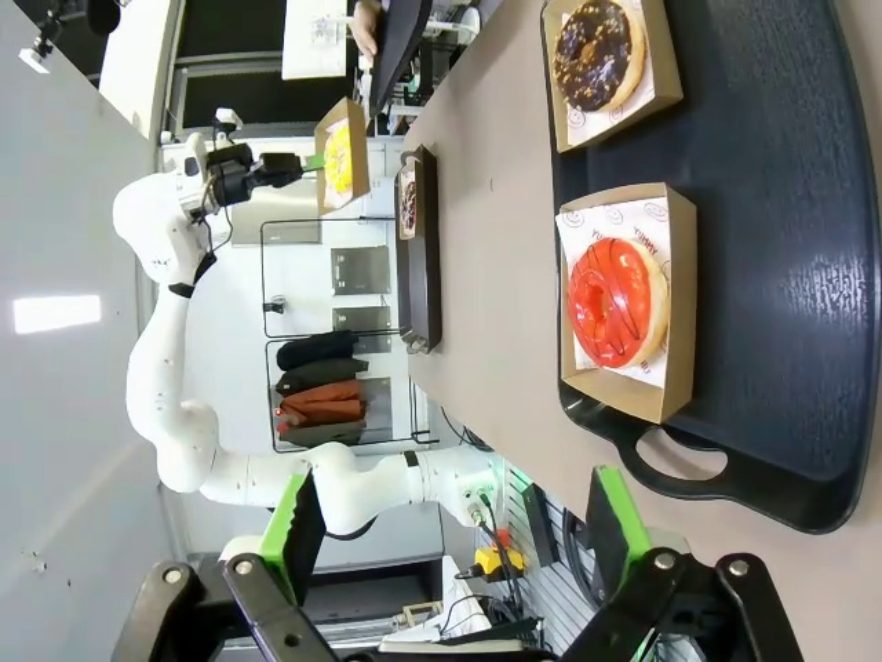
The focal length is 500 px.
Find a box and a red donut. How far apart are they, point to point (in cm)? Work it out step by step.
Box: at (644, 400), depth: about 31.2 cm
Red donut: at (616, 299), depth: about 31.8 cm
Gap across the image: about 6.9 cm
Depth gap = 31.8 - 31.2 = 0.6 cm
Total distance = sqrt(gap across the image^2 + depth gap^2) = sqrt(6.9^2 + 0.6^2) = 6.9 cm
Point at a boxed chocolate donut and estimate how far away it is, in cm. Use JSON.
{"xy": [613, 76], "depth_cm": 29.8}
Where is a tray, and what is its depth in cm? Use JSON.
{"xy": [764, 145], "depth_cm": 22.1}
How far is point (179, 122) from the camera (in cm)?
323.2
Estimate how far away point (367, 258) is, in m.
4.085
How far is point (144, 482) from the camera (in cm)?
300.1
